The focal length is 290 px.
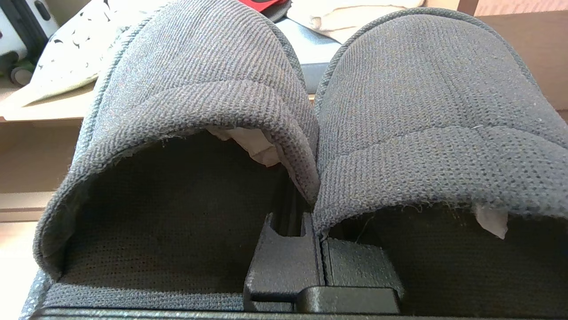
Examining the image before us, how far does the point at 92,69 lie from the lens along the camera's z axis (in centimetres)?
76.4

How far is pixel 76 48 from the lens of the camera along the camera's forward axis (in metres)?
0.766

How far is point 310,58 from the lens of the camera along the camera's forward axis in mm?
644

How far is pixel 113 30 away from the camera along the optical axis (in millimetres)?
739

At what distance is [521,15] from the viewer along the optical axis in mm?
617

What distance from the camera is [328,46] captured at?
0.676m

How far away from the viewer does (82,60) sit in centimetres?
76.3

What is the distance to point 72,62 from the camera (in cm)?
76.5

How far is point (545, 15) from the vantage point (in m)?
0.618
